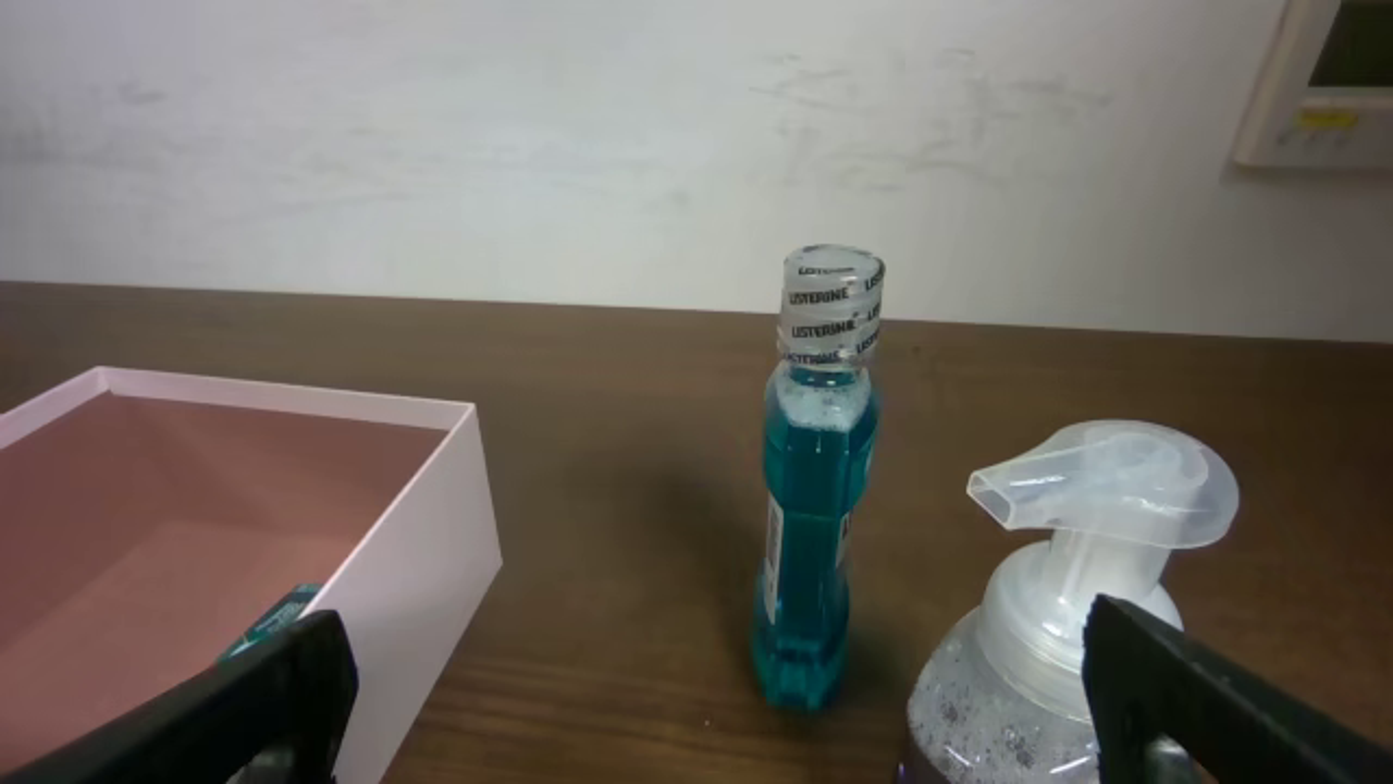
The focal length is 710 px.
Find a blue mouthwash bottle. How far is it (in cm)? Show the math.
Position in the image: (819, 393)
Edges: (765, 475), (865, 479)
Size in the image = sqrt((865 - 765)**2 + (479 - 475)**2) = 100 px
Actual size ~ 3.2 cm
Distance from the camera = focal length * actual size / size in the image = 710 * 3.2 / 100 = 22.7 cm
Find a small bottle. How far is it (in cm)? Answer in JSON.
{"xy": [1119, 482], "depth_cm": 13.9}
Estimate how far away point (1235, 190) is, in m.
0.524
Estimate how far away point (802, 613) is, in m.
0.254
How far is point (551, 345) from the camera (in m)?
0.568
